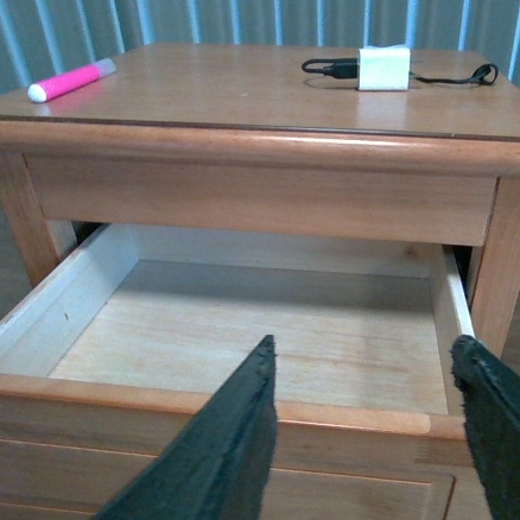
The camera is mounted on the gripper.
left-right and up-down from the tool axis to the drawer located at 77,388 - left: 14.2 cm and down: 13.1 cm
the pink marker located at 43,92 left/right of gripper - left
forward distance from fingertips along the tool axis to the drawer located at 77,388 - 10.7 cm
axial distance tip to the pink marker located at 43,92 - 33.7 cm
